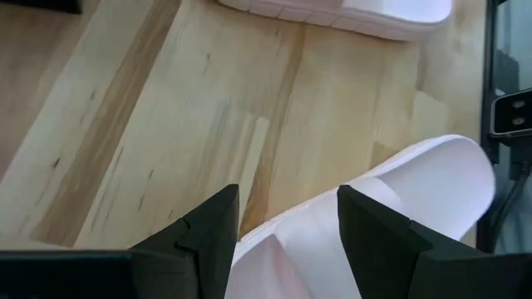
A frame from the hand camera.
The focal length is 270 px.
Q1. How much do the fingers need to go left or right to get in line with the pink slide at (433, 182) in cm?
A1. right 13.0 cm

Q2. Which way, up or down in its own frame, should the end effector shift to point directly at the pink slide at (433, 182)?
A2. down

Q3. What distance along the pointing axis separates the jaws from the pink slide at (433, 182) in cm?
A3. 10.8 cm

